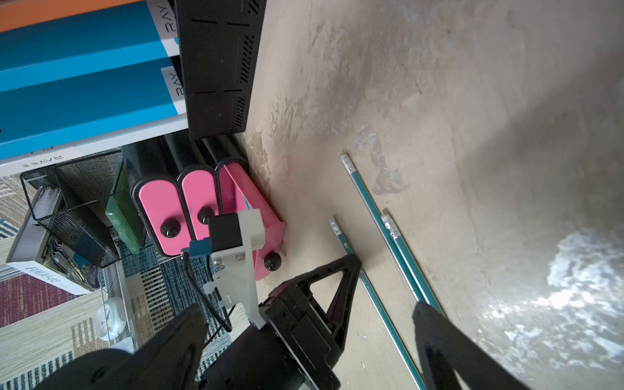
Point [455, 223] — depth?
140mm.
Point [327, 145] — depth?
220mm.
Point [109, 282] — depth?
683mm.
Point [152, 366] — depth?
66mm.
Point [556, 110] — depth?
93mm.
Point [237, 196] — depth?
491mm.
